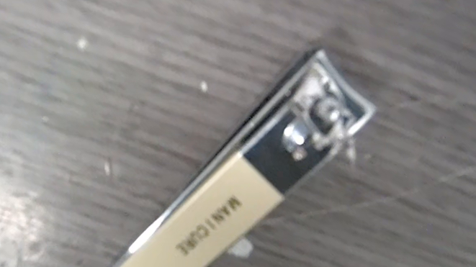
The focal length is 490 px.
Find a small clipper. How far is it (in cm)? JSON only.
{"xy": [311, 113], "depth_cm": 7.4}
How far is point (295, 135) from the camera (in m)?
0.07
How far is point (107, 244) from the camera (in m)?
0.09
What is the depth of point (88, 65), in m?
0.08
